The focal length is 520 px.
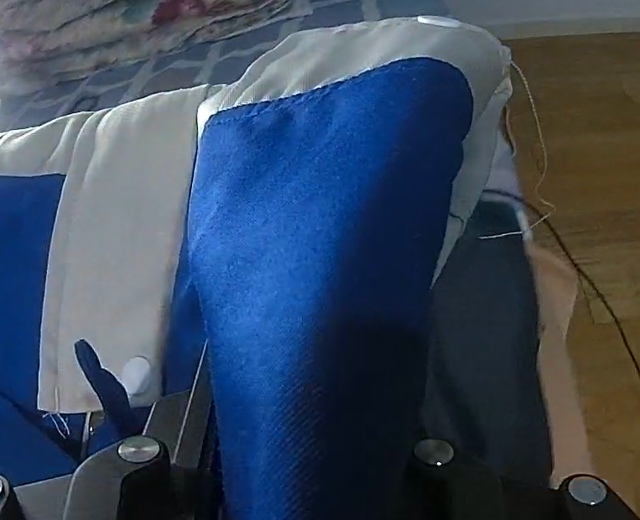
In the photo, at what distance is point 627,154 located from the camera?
0.880m

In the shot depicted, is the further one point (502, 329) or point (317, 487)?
point (502, 329)

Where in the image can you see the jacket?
(324, 221)

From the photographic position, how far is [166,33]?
2.871 ft

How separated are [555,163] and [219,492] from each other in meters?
0.974

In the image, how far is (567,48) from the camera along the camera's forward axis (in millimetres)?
1192

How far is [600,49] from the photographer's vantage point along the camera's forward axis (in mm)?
1163

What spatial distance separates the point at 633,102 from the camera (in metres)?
0.987

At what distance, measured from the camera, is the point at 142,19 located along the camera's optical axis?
84.9 cm

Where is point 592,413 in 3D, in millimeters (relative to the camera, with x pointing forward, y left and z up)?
(581, -352, -202)

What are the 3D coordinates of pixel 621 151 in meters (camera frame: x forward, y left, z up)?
(0.889, -0.605, 0.199)

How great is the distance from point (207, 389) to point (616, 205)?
894 mm

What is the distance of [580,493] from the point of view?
0.224ft

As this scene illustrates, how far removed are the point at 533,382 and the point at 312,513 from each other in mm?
210

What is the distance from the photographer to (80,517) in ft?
0.201

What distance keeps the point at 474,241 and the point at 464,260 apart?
1.5 centimetres

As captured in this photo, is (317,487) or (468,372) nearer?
(317,487)
